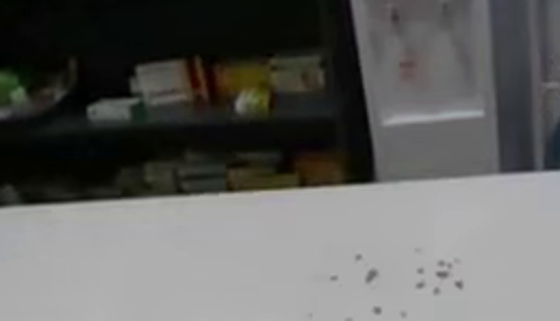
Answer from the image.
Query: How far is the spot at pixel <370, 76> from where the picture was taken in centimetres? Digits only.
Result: 162
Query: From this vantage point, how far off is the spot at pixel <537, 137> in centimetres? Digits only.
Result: 170
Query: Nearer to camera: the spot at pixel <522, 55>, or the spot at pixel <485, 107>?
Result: spot at pixel <485, 107>
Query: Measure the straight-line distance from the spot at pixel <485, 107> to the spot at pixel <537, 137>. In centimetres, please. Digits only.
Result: 21
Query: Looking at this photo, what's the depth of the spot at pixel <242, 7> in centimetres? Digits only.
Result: 201
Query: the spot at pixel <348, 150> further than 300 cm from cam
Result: no
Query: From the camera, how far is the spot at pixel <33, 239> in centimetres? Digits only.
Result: 72
